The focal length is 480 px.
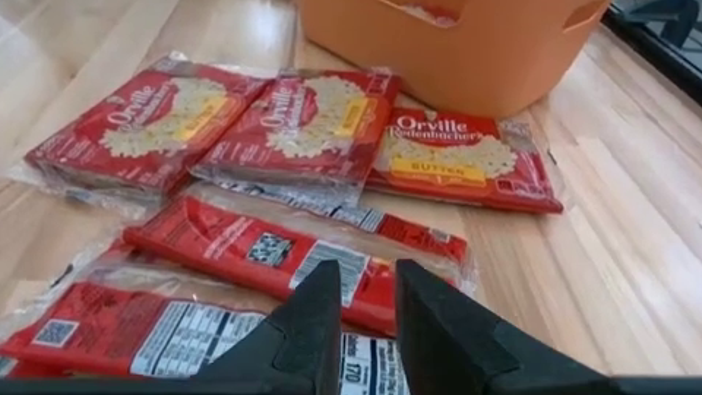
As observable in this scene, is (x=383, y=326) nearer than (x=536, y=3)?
Yes

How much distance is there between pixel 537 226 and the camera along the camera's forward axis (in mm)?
310

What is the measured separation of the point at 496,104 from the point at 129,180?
0.280 m

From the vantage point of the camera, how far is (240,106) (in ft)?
1.160

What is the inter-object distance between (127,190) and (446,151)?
0.695 ft

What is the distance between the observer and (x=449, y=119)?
369 millimetres

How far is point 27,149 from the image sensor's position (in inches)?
12.16

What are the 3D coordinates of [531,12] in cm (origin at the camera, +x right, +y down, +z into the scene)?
(12.2, -12.6, 32.5)

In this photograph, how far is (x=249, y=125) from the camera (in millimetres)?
328

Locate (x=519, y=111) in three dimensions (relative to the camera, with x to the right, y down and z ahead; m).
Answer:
(0.147, -0.075, 0.418)

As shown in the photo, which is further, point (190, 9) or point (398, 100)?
point (190, 9)

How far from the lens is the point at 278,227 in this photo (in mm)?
236

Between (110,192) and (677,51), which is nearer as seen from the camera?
(110,192)

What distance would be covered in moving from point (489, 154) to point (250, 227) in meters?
0.186

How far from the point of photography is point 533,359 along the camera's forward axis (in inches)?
2.51

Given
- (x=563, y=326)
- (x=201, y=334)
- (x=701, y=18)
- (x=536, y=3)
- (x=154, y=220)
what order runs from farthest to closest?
(x=701, y=18)
(x=536, y=3)
(x=563, y=326)
(x=154, y=220)
(x=201, y=334)

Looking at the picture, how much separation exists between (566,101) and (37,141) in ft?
1.438

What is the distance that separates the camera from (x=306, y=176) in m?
0.287

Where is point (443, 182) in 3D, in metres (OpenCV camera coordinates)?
(0.060, -0.010, 0.310)

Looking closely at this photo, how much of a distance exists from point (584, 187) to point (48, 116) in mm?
396

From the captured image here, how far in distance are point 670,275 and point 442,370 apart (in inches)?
10.89

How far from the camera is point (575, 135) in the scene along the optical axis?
401 millimetres

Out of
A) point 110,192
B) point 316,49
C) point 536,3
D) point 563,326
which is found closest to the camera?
point 563,326
